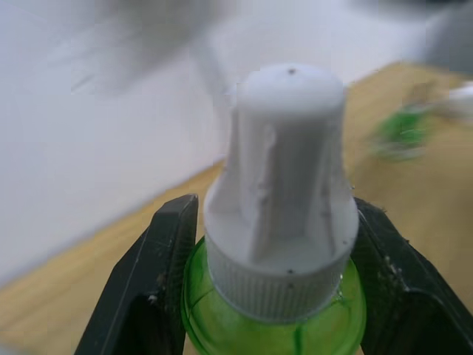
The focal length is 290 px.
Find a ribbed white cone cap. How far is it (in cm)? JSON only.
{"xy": [276, 265], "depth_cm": 5.5}
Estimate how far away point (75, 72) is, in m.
0.225
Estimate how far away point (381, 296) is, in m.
0.062
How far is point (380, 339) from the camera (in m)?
0.062
